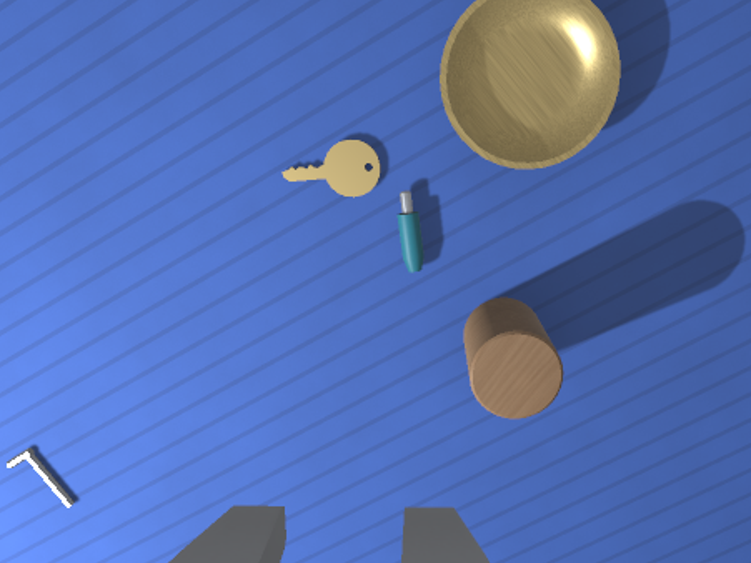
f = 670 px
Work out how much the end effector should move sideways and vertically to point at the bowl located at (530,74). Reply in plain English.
Roughly 6.1 centimetres to the right and 7.6 centimetres up.
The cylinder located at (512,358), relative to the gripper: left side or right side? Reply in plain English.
I'm going with right.
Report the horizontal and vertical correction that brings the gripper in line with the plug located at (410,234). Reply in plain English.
0.4 centimetres to the right and 0.1 centimetres up, roughly.
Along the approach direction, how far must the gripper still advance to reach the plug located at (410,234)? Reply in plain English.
Around 25.4 centimetres to go.
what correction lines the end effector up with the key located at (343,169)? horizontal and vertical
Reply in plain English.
I'd say 2.9 centimetres to the left and 3.2 centimetres up.
